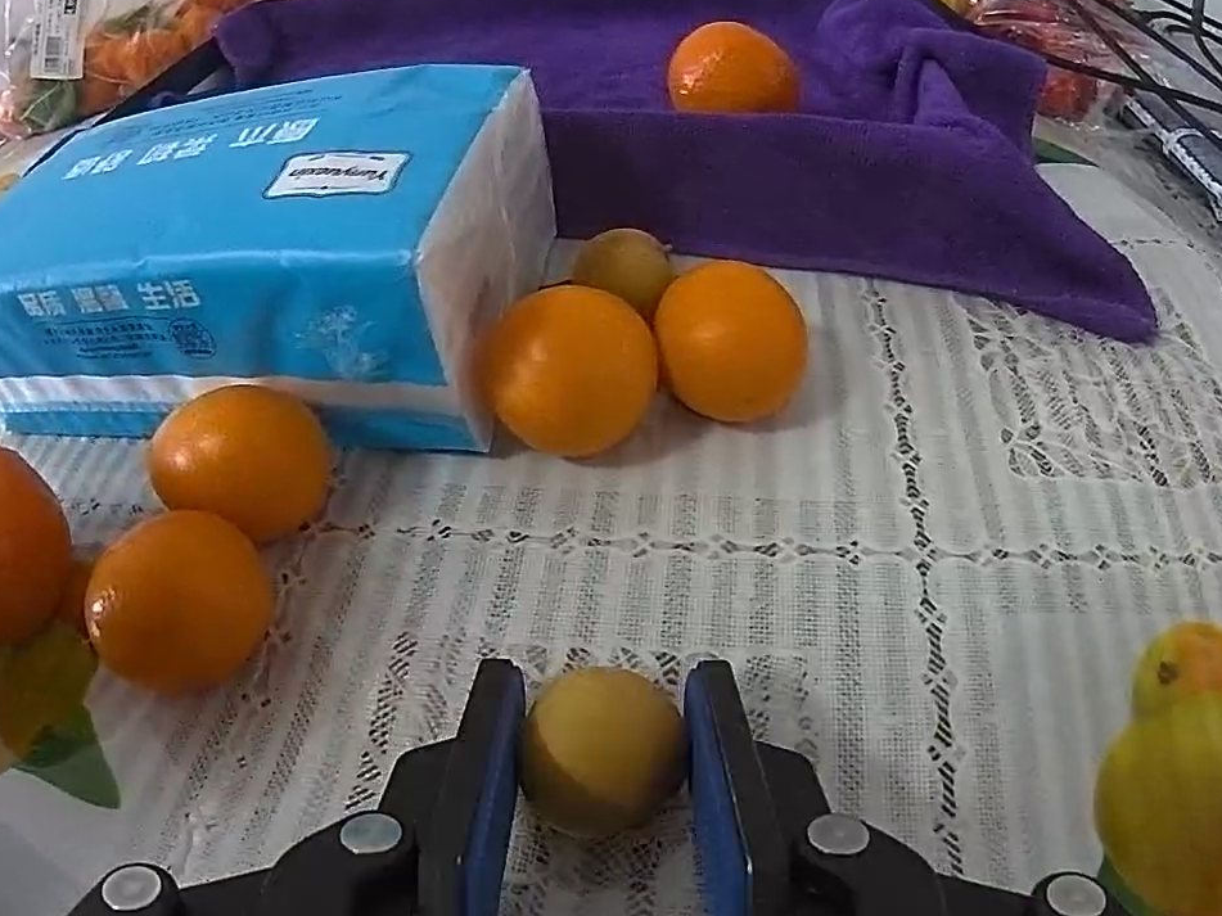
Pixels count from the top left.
<question>How far into the scene is the blue tissue pack, counting from the camera?</question>
<answer>12.9cm</answer>
<question>How wide does the orange at column 734, row 338 measure?</question>
<answer>3.0cm</answer>
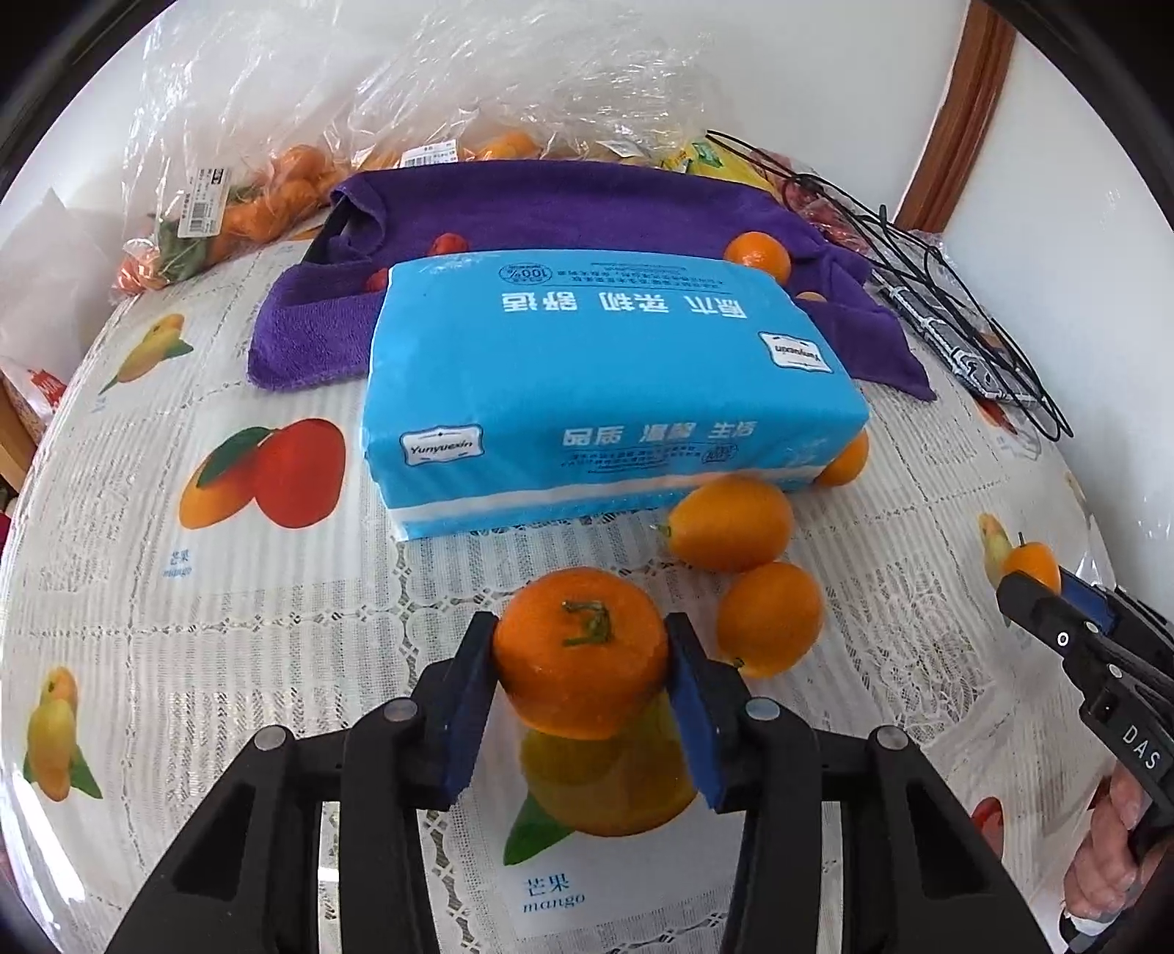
<question>How far into the scene is the orange at column 580, row 641, counting from the camera?</question>
<answer>9.5cm</answer>
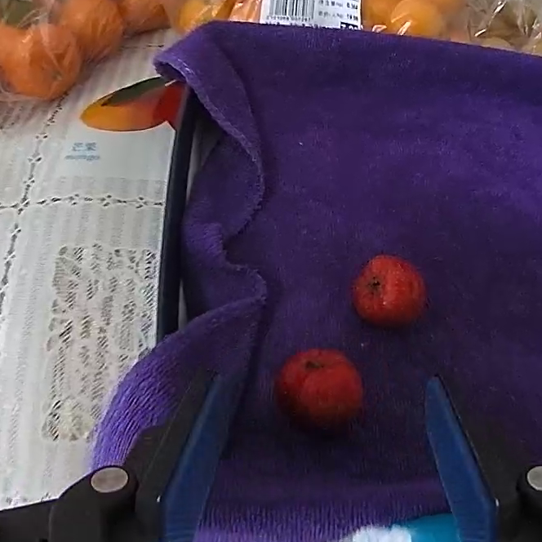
<question>How far into the scene is the small red fruit at column 391, row 287, counting from the camera?</question>
<answer>16.9cm</answer>
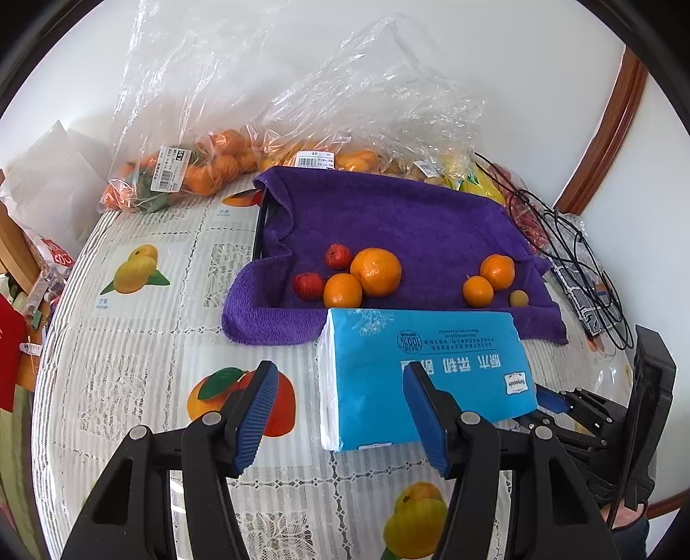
<question>How far into the scene is the purple towel, counting from the camera?</question>
<answer>32.3cm</answer>
